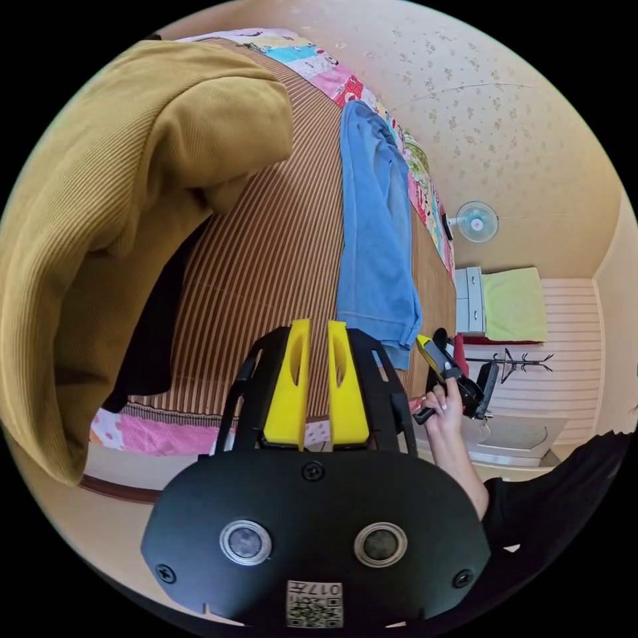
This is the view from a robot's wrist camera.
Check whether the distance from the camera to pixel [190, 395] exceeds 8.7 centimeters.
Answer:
Yes
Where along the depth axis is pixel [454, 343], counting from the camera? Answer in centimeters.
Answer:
78.7 centimeters
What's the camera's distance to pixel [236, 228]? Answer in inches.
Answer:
8.3 inches
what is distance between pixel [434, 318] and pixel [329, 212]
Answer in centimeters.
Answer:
73.5 centimeters
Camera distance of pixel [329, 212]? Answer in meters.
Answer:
0.319 meters
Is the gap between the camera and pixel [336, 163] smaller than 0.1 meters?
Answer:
No
